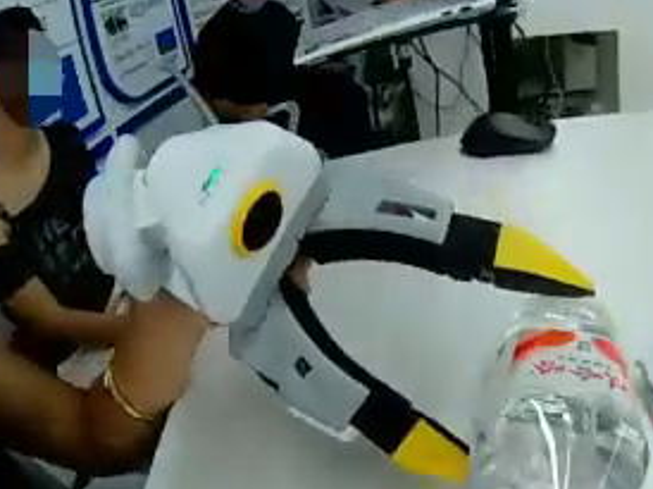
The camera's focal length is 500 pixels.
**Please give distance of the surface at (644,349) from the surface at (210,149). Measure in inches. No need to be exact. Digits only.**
9

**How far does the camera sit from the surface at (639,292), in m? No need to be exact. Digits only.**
0.27

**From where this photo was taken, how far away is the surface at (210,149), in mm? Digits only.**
176

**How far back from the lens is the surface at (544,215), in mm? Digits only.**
374

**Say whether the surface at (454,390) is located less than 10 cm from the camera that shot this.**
no

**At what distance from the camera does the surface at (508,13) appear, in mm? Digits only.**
631

